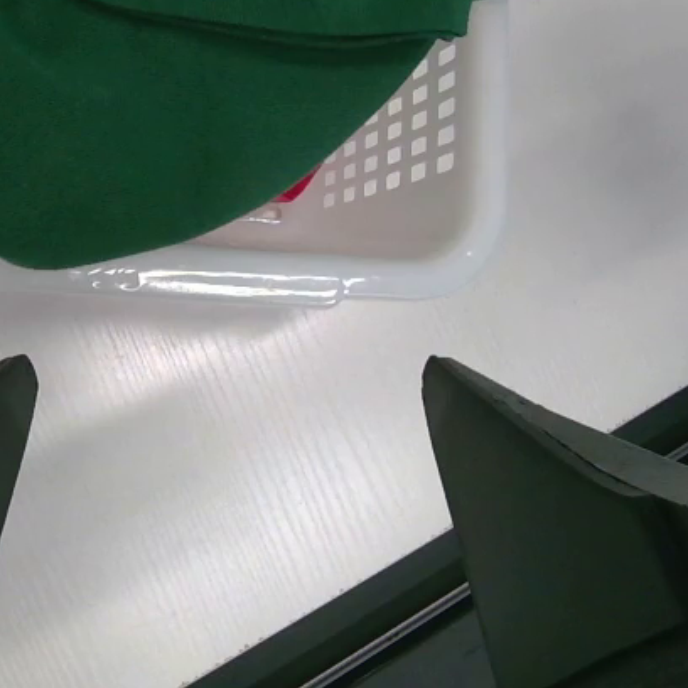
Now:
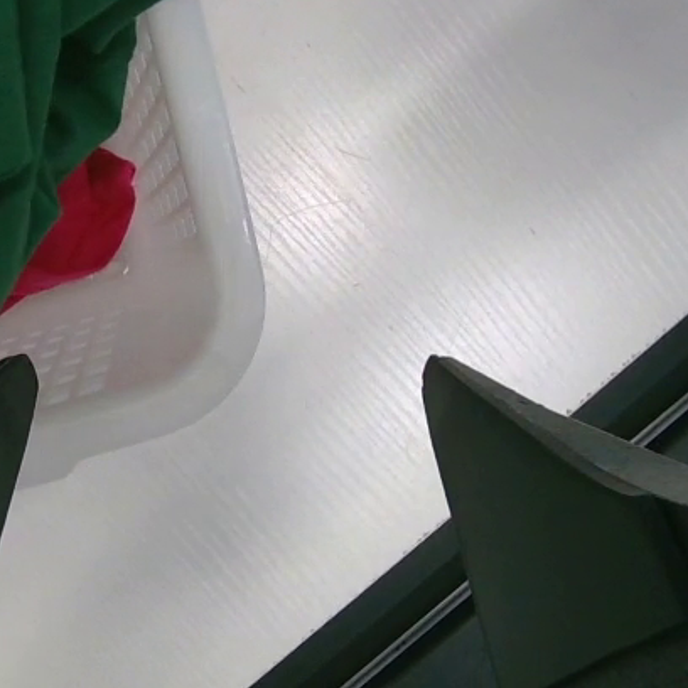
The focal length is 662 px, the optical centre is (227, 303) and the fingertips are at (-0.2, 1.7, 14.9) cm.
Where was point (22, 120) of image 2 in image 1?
[467, 1]
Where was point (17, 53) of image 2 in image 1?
out of view
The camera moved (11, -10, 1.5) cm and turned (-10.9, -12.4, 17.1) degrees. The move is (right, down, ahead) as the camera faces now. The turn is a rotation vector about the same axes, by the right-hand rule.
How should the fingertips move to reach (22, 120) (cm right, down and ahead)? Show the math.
Match in image 1: (467, 1)
Lens distortion: small
With the camera's turn undone = (467, 1) rotated by (10.9, 12.4, -17.1) degrees = (539, -309)
Parallax in x = 539 − 22 = 517 px
Pixels from centre = 539 − 227 = 312 px
Depth = (focal length × move right − pixels from centre × move ahead) ÷ parallax = (662 × 11 − 312 × 1.5) ÷ 517 = (7282 − 468) ÷ 517 = 6814 ÷ 517 = 13.2 cm
Right of the camera = (x − centre x) × depth ÷ focal length = (22 − 227) × 13.2 ÷ 662 = -4.1 cm
Down from the camera = (y − centre y) × depth ÷ focal length = (120 − 303) × 13.2 ÷ 662 = -3.6 cm
Offset = (right, down, depth) − fingertips = (-4.1, -3.6, 13.2) − (-0.2, 1.7, 14.9) = (-3.9, -5.3, -1.7) cm
Would closing now pinch that exact spot? no
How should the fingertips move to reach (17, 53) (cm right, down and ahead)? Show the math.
Match in image 1: out of view, so can't triangulate
Depth ≈ 13.5 cm
Right of the camera = (x − centre x) × depth ÷ focal length = (17 − 227) × 13.5 ÷ 662 = -4.3 cm
Down from the camera = (y − centre y) × depth ÷ focal length = (53 − 303) × 13.5 ÷ 662 = -5.1 cm
Offset = (right, down, depth) − fingertips = (-4.3, -5.1, 13.5) − (-0.2, 1.7, 14.9) = (-4.1, -6.8, -1.4) cm
Would closing now pinch that exact spot? no
